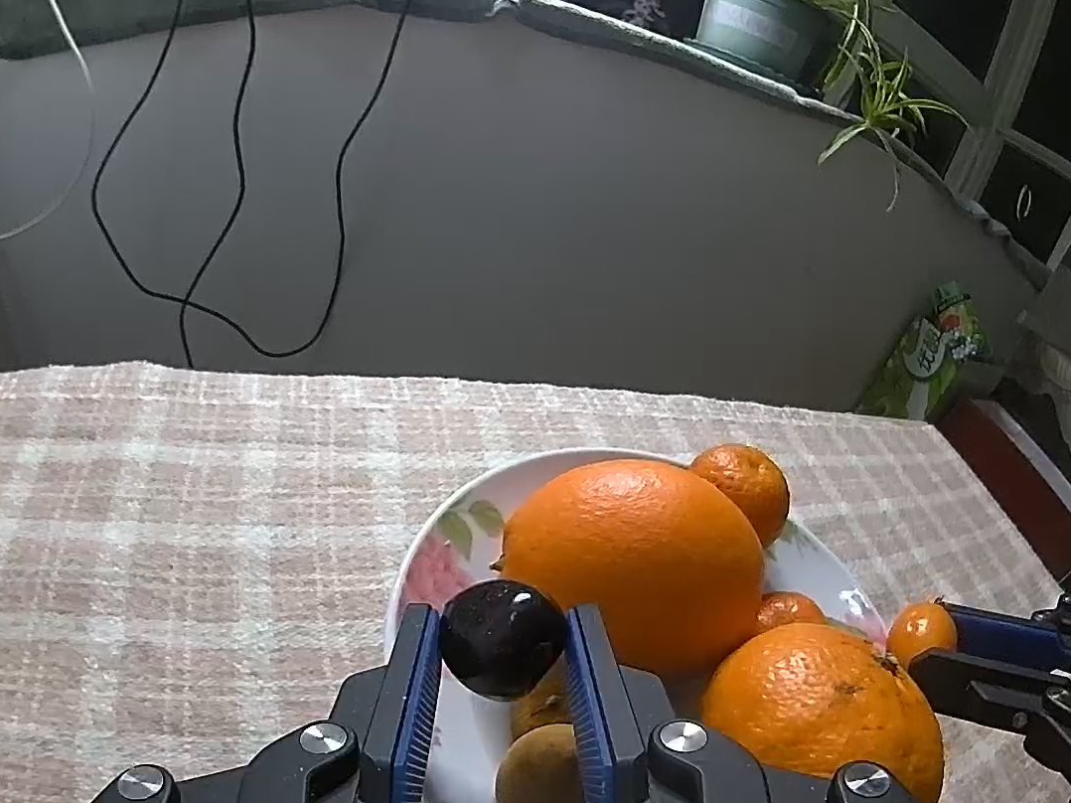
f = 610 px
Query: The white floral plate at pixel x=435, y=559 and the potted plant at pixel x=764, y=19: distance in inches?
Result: About 25.5 in, straight-line.
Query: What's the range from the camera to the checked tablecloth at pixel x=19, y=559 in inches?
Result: It's roughly 6.1 in from the lens.
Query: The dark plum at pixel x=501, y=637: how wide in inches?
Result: roughly 0.9 in
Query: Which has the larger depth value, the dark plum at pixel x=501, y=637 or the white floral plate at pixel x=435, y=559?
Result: Farther: the white floral plate
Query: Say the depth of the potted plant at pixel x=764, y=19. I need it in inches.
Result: That's 18.5 in.
